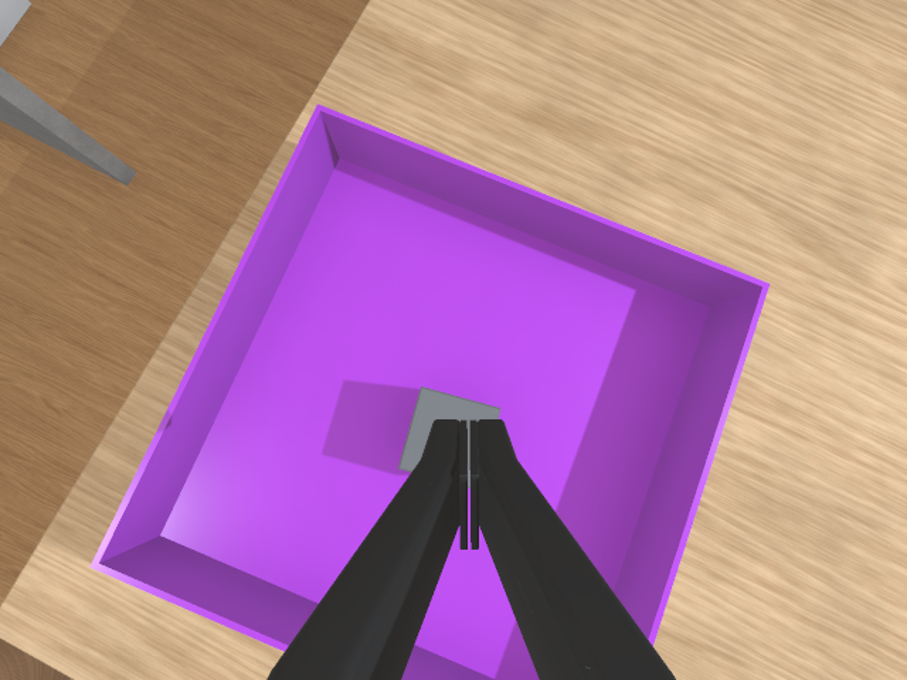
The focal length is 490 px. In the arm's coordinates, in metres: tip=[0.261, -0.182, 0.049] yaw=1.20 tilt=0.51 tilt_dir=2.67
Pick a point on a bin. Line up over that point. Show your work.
Bin: pixel (454, 312)
Where the gripper would land: (455, 431)
Offset right in the image ≈ 0.001 m
Offset up in the image ≈ 0.075 m
Image right, in the arm's axes = (cos(yaw), sin(yaw)) = (cos(1.20), sin(1.20)) = (0.362, 0.932)
Image up, in the arm's axes = (-sin(yaw), cos(yaw)) = (-0.932, 0.362)
Move = offset right × image right + offset up × image up = 0.001 × (0.362, 0.932) + 0.075 × (-0.932, 0.362) = (-0.070, 0.028) m
New position = tip + move = (0.261, -0.182) + (-0.070, 0.028) = (0.191, -0.154) m
Length of the move = √((-0.070)² + 0.028²) = 0.075 m
Lined up before the move (within 0.02 m)? 0.075 ≥ 0.02, so no
